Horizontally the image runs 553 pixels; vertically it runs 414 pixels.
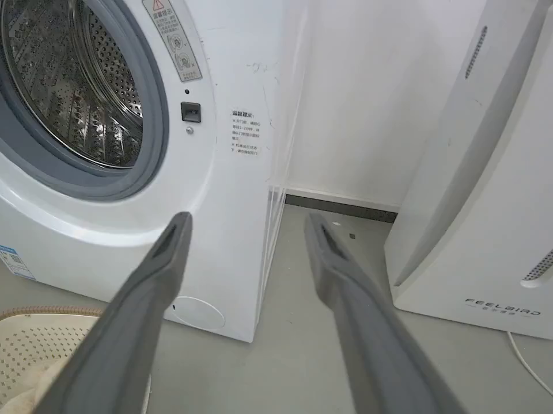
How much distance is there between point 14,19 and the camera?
0.462m

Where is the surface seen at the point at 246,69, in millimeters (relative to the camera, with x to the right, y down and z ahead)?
(-28, -127, 259)

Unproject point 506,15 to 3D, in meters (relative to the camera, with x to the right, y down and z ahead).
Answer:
(0.321, -0.268, 0.411)

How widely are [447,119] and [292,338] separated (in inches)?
21.04

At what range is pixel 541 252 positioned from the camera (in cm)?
51.0

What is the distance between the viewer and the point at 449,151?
0.534 metres

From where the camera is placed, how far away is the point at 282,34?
240 mm

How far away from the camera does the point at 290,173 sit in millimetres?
931

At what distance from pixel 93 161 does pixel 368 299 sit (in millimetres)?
568

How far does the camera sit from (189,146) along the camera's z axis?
0.340 metres

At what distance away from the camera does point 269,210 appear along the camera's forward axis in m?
0.387

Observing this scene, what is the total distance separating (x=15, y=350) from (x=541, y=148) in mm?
899

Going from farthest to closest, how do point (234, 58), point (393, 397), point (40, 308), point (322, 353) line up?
point (322, 353) → point (40, 308) → point (234, 58) → point (393, 397)

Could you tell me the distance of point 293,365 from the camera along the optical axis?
0.578 metres

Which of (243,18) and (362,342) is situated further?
(243,18)

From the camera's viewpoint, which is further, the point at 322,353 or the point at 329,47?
the point at 329,47

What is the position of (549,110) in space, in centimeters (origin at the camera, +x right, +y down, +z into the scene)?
(34.6, -12.3, 38.3)

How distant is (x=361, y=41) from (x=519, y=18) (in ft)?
1.148

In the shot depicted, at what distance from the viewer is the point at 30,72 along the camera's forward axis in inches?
20.52

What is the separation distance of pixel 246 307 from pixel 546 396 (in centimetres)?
62.0

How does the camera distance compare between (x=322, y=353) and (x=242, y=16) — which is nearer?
(x=242, y=16)

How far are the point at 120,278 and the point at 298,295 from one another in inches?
16.13

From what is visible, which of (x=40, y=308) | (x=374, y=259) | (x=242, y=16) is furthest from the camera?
(x=374, y=259)
